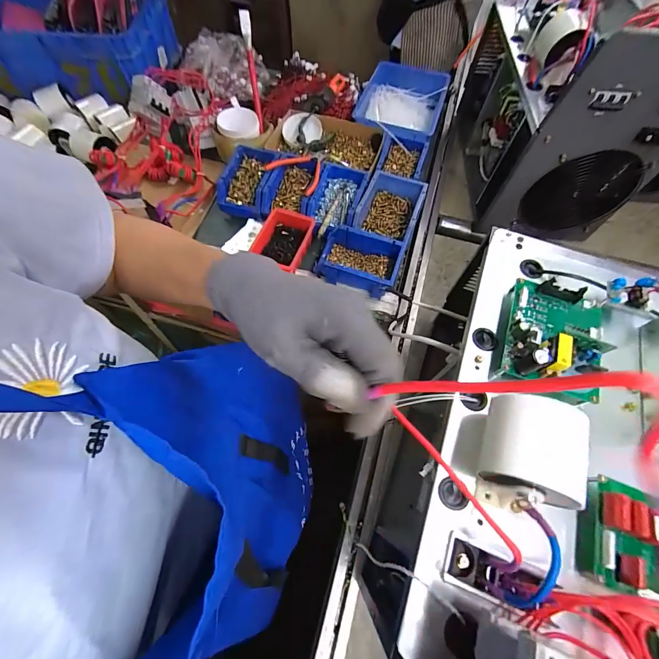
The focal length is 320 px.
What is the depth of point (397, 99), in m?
0.854
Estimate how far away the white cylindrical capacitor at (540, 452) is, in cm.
28.6
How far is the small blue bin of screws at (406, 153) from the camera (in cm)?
78.4
